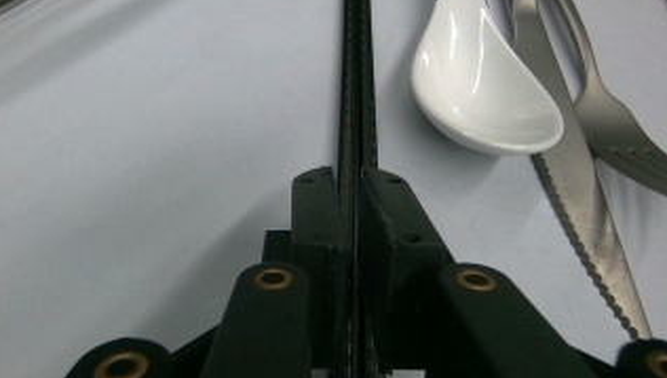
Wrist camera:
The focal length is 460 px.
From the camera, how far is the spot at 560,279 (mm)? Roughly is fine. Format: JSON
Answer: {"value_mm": 127}
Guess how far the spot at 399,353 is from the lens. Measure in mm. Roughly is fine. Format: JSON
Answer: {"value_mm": 78}
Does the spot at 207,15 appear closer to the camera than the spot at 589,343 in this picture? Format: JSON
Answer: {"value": false}
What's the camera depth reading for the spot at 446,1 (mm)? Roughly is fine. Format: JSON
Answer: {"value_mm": 154}
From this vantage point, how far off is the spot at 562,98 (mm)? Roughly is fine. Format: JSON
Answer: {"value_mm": 153}
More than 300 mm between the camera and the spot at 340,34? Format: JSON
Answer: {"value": false}
